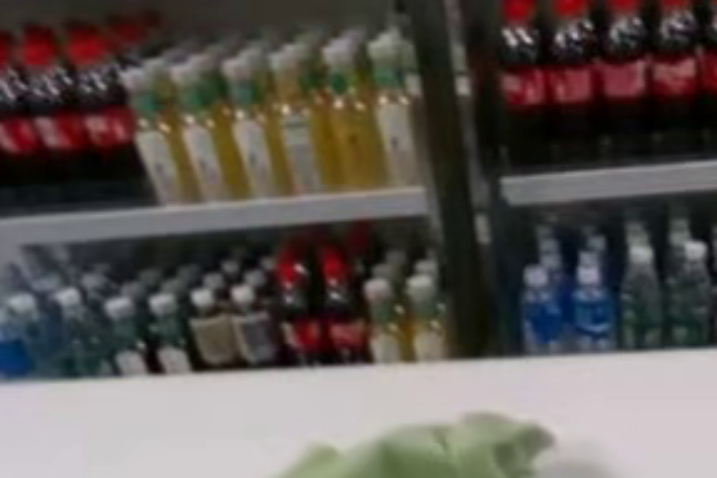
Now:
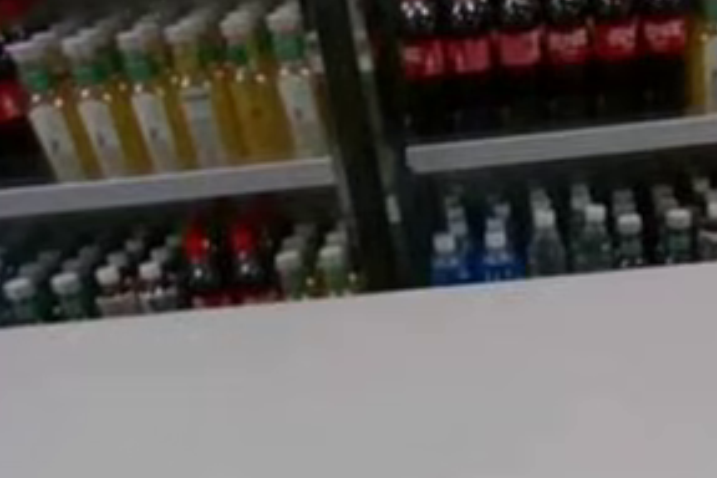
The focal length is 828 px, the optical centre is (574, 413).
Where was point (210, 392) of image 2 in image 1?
[268, 472]
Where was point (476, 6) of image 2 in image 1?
[581, 34]
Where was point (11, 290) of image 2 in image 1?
[112, 309]
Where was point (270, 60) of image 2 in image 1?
[369, 88]
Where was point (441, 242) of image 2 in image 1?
[532, 276]
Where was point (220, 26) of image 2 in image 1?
[322, 53]
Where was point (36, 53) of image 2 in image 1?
[146, 79]
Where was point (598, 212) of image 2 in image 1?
[698, 250]
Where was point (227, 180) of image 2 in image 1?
[321, 207]
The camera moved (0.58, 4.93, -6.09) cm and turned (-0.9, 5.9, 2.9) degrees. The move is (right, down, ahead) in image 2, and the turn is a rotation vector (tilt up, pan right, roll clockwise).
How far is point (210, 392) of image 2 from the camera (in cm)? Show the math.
Same point in image 1: (268, 472)
Lens distortion: small
Without the rotation = (268, 472) rotated by (0.9, -5.9, -2.9) degrees = (171, 480)
Shift in y = 480 - 392 = 88 px
Pixels from centre = 480 - 413 = 67 px
Depth = (focal length × move down - pixels from centre × move ahead) / shift = (828 × 4.93 - 67 × (-6.09)) / 88 = (4082.04 - (-408.03)) / 88 = 4490.07 / 88 = 51.0 cm
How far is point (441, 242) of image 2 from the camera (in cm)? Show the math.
Same point in image 1: (532, 276)
Lens distortion: small
Without the rotation = (532, 276) rotated by (0.9, -5.9, -2.9) degrees = (438, 266)
Shift in y = 266 - 242 = 24 px
Pixels from centre = 266 - 413 = -147 px
Depth = (focal length × move down - pixels from centre × move ahead) / shift = (828 × 4.93 - (-147) × (-6.09)) / 24 = (4082.04 - 895.23) / 24 = 3186.81 / 24 = 132.8 cm
